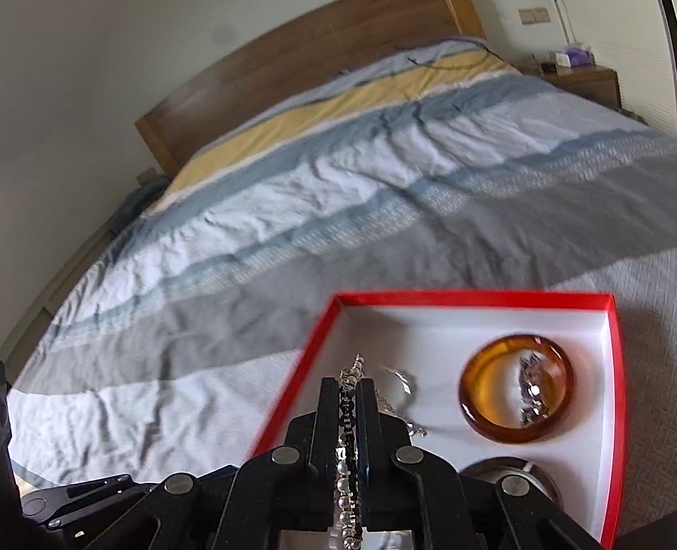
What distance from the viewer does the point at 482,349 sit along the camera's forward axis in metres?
0.205

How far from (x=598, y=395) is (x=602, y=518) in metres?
0.077

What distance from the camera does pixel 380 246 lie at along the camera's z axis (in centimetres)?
36.4

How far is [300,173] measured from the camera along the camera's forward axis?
0.736m

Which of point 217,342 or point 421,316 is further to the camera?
point 217,342

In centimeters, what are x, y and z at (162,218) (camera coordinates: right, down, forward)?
(-67.8, -22.6, 119.2)

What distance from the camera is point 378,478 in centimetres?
7.2

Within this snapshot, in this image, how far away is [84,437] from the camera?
1.104ft

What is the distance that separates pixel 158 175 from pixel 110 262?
983mm

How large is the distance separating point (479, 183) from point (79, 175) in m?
2.223

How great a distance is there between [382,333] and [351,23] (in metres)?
1.559

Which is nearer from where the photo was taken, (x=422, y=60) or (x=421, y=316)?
(x=421, y=316)

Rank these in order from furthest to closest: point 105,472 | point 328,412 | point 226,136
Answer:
point 226,136
point 105,472
point 328,412

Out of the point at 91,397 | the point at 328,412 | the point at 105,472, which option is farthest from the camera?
the point at 91,397

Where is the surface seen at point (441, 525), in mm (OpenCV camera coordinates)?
(20, 49, 51)

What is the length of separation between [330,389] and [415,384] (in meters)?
0.120

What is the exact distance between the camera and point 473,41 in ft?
3.420

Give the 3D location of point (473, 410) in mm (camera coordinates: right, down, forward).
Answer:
(79, 79, 179)

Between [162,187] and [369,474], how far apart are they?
6.866 feet

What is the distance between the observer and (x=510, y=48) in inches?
49.56

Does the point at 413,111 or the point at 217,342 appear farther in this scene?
the point at 413,111

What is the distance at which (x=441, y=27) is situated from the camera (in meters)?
1.206

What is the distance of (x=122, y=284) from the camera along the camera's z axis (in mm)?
784
